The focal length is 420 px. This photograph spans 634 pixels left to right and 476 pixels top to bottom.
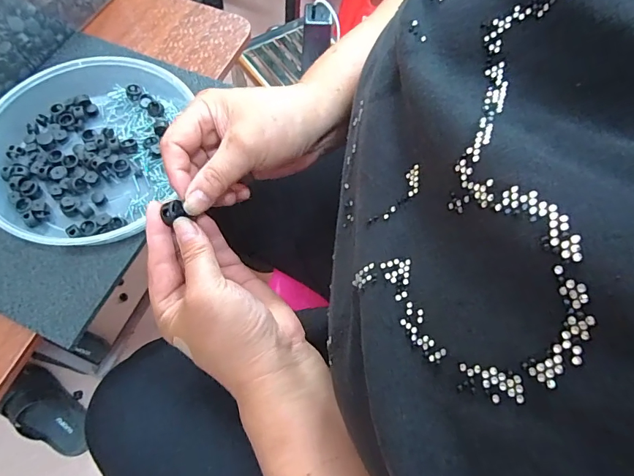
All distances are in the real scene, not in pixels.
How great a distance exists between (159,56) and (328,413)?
504 millimetres

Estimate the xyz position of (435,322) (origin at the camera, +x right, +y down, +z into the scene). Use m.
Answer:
(0.038, 0.028, 0.142)

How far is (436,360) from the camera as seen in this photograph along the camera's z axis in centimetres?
13.7

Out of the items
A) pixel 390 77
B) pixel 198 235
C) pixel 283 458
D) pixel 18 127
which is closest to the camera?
pixel 390 77

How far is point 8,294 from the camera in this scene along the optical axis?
390 millimetres

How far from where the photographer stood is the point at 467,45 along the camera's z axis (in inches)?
7.05

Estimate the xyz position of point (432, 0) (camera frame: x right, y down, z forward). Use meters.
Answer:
(0.052, -0.109, 0.200)

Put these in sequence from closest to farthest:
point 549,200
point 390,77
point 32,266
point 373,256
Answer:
1. point 549,200
2. point 373,256
3. point 390,77
4. point 32,266

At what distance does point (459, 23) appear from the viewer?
0.185m

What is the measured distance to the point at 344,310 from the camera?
18.9cm

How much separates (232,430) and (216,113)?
0.249m

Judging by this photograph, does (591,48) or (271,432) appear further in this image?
(271,432)

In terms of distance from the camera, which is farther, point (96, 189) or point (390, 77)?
point (96, 189)

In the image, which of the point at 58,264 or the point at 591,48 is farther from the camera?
the point at 58,264

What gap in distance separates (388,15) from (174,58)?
33.6 cm

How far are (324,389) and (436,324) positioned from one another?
0.136 meters

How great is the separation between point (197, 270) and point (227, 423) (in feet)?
0.519

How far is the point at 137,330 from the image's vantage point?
0.852 meters

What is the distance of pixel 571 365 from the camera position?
10.4 cm

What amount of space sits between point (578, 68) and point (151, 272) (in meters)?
0.244

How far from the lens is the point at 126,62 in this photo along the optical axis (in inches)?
18.84

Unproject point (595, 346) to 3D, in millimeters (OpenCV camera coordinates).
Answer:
(62, 24, 101)

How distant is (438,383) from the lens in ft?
0.438
